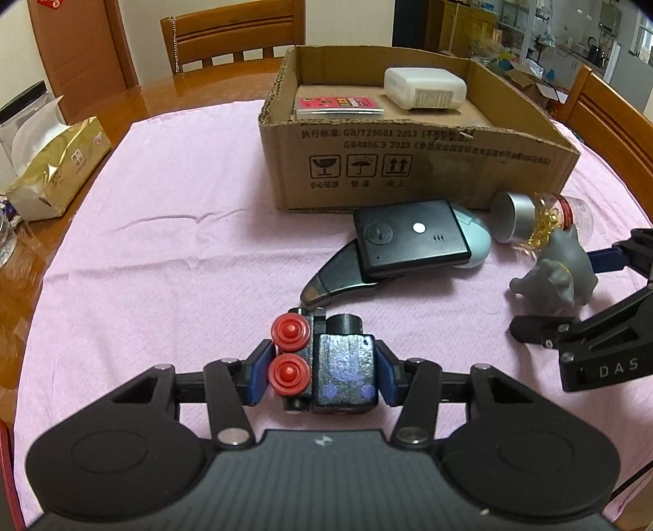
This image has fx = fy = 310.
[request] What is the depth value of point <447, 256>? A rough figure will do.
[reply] 0.17 meters
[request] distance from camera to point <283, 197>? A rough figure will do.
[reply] 0.21 meters
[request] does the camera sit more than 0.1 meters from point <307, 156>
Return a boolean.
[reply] true
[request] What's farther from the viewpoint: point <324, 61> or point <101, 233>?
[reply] point <324, 61>
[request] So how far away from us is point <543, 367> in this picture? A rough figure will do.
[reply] 0.15 meters
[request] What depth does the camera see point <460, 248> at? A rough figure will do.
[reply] 0.17 meters
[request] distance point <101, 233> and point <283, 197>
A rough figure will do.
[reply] 0.17 meters
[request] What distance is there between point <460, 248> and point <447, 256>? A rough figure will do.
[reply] 0.01 meters
